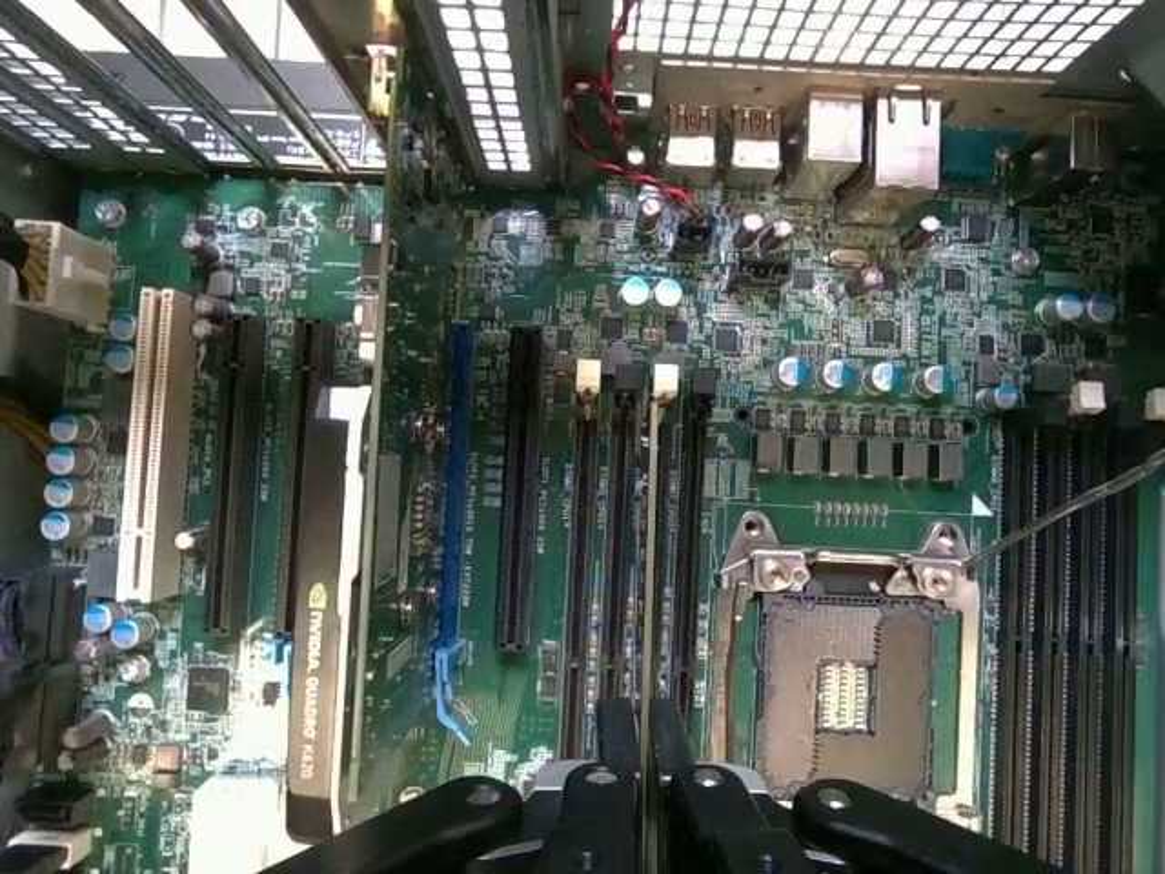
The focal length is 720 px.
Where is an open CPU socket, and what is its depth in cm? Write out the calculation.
Location: (841, 683)
Edges: (712, 658), (975, 671)
Span in the image = √((975 - 712)² + (671 - 658)²) = 263 px
Physical span ≈ 7.6 cm
Distance from the camera = focal length · physical span / span in the image = 720 · 7.6 / 263 = 20.8 cm
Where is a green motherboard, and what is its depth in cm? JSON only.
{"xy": [856, 274], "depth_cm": 20.3}
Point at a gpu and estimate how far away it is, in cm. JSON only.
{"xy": [328, 603], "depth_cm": 13.6}
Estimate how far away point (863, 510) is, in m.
0.20
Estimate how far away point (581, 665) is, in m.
0.20
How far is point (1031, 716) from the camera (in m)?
0.20
